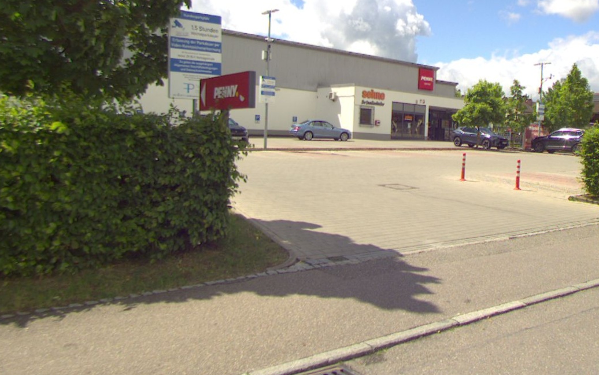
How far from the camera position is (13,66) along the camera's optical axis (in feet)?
24.3

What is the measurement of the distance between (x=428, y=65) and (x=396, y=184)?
4538cm

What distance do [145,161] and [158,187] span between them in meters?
0.50

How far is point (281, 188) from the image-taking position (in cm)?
1174

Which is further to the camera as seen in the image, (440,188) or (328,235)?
(440,188)

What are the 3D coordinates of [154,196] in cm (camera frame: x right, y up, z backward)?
(-152, -8, -644)

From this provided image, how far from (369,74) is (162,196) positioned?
47.8 metres

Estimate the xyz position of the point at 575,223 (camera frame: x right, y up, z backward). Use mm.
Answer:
(4870, -631, -9665)

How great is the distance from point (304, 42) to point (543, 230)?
1622 inches

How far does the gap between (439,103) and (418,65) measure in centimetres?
699

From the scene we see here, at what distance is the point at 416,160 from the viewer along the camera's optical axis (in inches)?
885

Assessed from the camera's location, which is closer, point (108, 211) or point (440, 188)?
point (108, 211)

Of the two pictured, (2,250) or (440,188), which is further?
(440,188)

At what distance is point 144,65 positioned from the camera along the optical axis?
829 cm

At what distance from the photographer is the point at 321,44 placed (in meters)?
49.1

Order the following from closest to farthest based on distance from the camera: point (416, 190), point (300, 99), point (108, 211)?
point (108, 211) → point (416, 190) → point (300, 99)

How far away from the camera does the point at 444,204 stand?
1098 cm

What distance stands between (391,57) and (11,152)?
50.4 m

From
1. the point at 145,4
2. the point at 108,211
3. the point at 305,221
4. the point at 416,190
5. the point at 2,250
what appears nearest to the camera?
the point at 2,250

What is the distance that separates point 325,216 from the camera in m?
9.35

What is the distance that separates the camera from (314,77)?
4923 centimetres

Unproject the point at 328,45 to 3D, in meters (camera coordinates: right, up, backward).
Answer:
(2.62, 11.93, -49.54)

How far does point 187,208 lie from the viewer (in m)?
6.61
